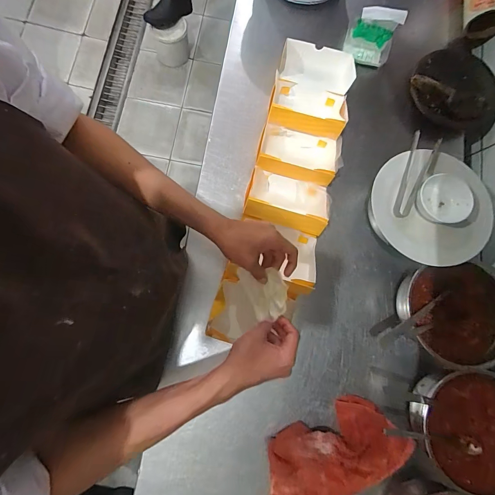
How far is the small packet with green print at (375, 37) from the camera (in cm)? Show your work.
Edges: (385, 7), (358, 64)
Physical span ≈ 14.6 cm
Apparent span = √((385 − 358)² + (64 − 7)²) = 63 px
Focal length ≈ 310 px
Depth = focal length × physical span / apparent span = 310 × 14.6 / 63 = 71.8 cm
